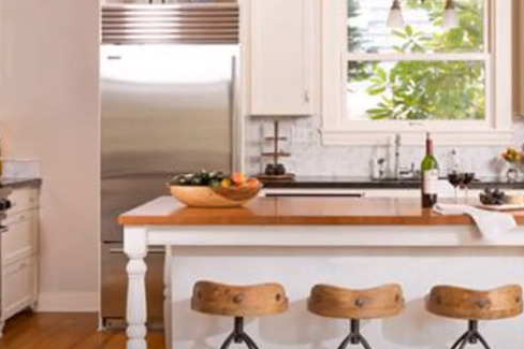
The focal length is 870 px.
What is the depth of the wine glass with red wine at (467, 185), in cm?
383.8
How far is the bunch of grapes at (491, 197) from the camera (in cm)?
376.4
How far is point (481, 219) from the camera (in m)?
3.400
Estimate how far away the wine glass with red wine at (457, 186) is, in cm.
382.4
